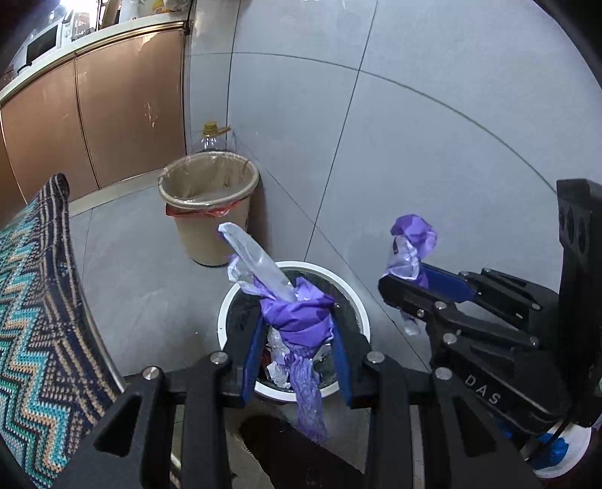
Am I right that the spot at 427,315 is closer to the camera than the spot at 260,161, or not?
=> yes
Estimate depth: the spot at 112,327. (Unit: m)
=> 0.495
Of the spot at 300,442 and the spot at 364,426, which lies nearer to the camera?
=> spot at 300,442
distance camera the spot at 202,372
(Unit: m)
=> 0.067
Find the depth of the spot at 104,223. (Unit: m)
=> 0.733
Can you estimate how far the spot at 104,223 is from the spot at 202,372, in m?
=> 1.057
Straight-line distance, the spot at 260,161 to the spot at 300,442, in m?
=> 0.640
